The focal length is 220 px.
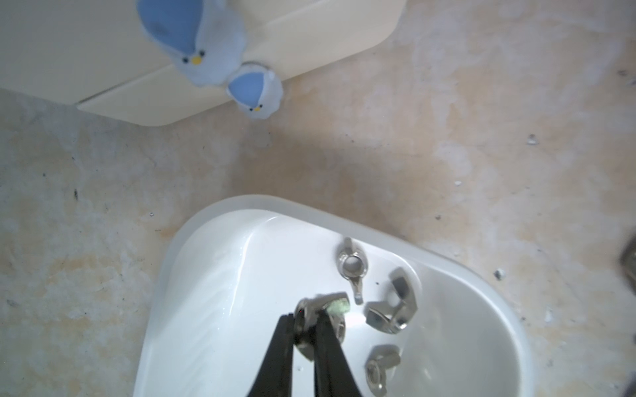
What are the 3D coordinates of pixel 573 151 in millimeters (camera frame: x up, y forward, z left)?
(26, 130, -154)

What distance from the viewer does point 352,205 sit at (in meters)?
0.152

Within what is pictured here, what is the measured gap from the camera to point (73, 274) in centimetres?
19.1

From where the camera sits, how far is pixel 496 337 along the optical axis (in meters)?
0.089

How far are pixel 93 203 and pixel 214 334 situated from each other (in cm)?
14.0

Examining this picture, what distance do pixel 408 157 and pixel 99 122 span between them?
232mm

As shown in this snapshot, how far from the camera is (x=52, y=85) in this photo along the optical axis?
9.2 centimetres

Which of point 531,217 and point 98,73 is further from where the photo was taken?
point 531,217

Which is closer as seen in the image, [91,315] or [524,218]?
[524,218]

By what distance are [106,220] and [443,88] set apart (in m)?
0.265

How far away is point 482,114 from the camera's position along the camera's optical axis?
0.442ft

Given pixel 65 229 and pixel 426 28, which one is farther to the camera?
pixel 65 229

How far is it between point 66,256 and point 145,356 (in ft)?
0.508

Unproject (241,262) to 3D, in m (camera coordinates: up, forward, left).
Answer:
(-0.044, 0.164, 0.050)

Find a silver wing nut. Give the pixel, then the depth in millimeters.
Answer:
(312, 308), 91 millimeters

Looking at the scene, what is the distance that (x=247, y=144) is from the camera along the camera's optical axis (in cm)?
15.8

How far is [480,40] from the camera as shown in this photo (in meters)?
0.131

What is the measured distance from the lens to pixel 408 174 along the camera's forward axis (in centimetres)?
14.5
